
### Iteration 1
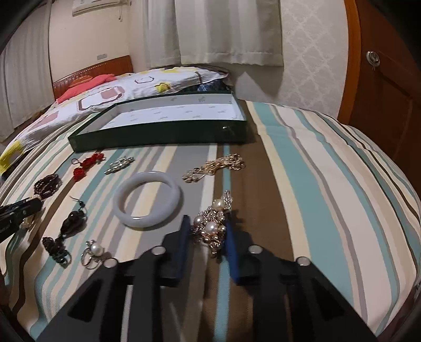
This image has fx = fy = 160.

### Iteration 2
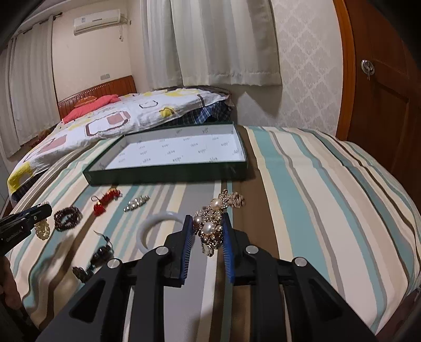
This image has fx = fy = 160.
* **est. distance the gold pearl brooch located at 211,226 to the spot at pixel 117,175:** 0.23m.
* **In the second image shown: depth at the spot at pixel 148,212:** 0.22m.
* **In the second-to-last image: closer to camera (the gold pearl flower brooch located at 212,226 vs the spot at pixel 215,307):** The spot at pixel 215,307.
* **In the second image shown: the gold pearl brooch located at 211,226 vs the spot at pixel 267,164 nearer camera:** The gold pearl brooch located at 211,226.
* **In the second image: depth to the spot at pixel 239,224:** 0.19m.
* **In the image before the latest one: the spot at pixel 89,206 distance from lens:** 0.14m.
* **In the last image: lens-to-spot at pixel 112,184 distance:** 0.28m.
